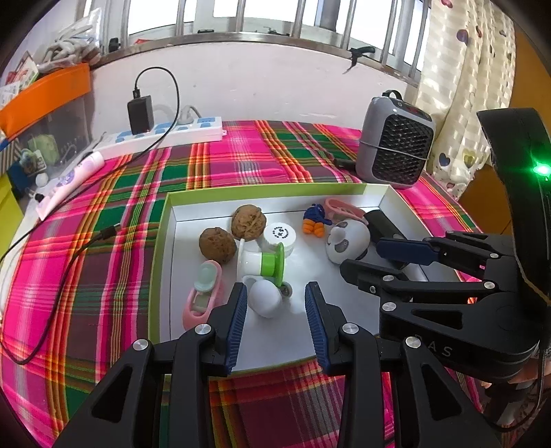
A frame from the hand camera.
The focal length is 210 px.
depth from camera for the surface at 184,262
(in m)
0.161 metres.
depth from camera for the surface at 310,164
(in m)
0.301 metres.
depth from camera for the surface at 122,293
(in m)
0.133 metres.
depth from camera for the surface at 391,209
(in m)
0.225 metres.
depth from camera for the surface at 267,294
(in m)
0.128 metres.
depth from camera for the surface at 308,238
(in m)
0.195 metres.
